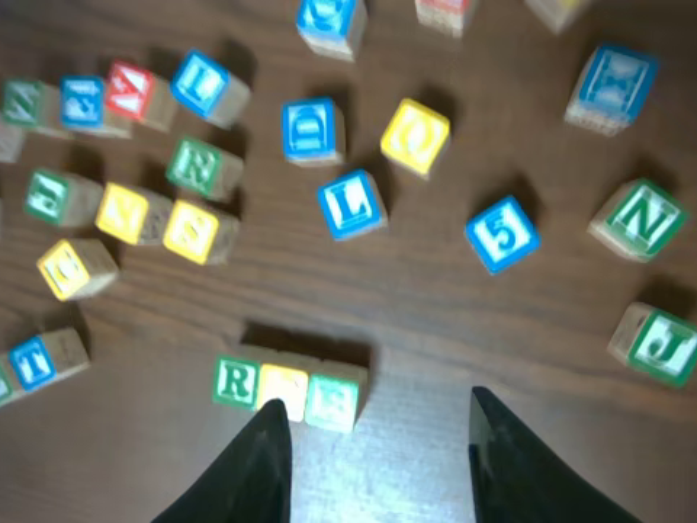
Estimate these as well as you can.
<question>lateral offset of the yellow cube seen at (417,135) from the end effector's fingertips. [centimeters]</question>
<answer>For the yellow cube seen at (417,135): 2.7 centimeters right.</answer>
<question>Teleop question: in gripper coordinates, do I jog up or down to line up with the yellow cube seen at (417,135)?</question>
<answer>To aim directly at the yellow cube seen at (417,135), the end effector must shift, in its own frame, up.</answer>
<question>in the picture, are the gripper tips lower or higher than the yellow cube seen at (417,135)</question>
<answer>The gripper tips are lower in the picture.</answer>
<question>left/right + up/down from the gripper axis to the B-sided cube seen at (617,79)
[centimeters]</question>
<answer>The sideways and vertical offset from the gripper's axis to the B-sided cube seen at (617,79) is 12.6 centimeters right and 5.6 centimeters up.</answer>
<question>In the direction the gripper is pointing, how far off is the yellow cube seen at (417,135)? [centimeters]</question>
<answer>Estimated 19.0 centimeters.</answer>
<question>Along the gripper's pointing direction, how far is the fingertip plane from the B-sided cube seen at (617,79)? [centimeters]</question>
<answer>The B-sided cube seen at (617,79) is 18.0 centimeters ahead.</answer>
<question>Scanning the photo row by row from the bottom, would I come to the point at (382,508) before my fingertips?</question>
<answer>Yes.</answer>
